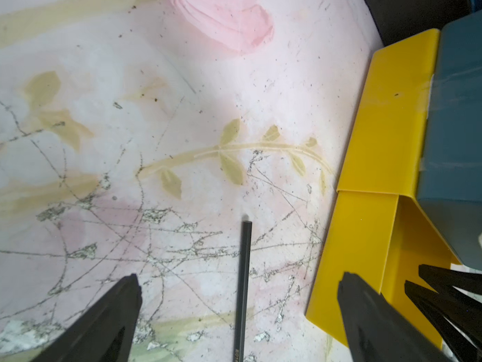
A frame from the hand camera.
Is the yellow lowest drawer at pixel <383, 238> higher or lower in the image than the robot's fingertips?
In the image, the yellow lowest drawer at pixel <383, 238> appears higher than the robot's fingertips.
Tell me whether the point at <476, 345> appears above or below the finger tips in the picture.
In the picture, the point at <476, 345> is below the finger tips.
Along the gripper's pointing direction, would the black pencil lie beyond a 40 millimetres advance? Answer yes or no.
Yes.
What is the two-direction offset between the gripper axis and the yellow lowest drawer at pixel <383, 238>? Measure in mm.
To center the yellow lowest drawer at pixel <383, 238> on the tool axis, the gripper moves 126 millimetres to the right and 63 millimetres down.
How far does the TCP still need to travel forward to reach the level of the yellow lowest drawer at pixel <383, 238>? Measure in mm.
Depth-wise, along the approach, the yellow lowest drawer at pixel <383, 238> lies in front of the fingers by 89 millimetres.
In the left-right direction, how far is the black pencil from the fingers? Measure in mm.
The left-right offset of the black pencil with respect to the end effector is 5 millimetres to the right.
